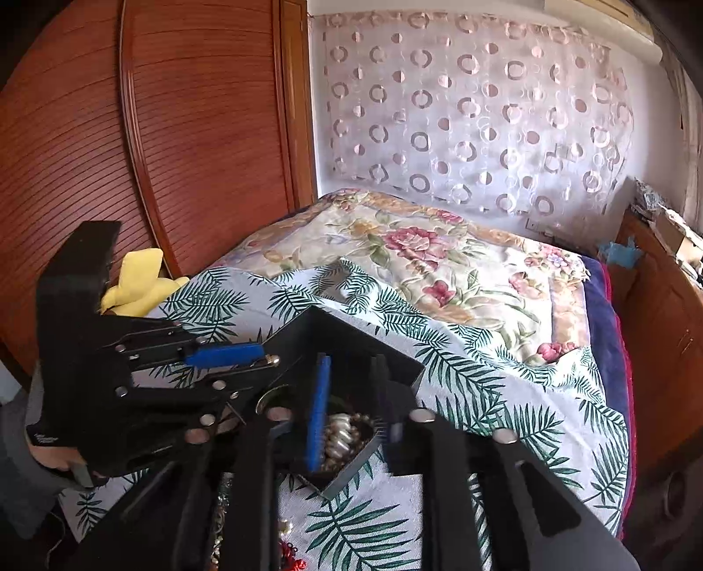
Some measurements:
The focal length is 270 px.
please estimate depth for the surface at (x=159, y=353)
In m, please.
0.146 meters.
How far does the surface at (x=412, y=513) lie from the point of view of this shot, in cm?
16.0 centimeters.
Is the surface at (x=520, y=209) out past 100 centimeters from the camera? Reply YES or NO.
YES.
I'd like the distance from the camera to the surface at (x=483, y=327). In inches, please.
26.7 inches.
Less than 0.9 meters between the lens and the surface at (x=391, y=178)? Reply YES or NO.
NO.
